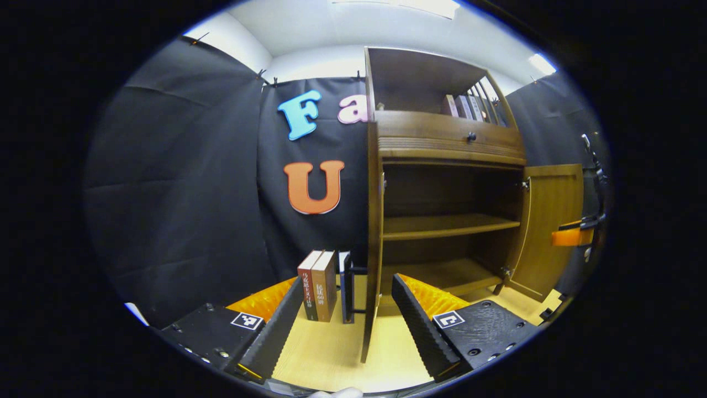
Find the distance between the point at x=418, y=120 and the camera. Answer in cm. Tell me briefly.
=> It's roughly 38.9 cm from the lens.
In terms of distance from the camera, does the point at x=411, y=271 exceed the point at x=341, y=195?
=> No
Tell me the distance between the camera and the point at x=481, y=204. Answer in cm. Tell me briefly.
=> Roughly 67.0 cm.
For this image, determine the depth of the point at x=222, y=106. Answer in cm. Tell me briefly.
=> The depth is 52.9 cm.
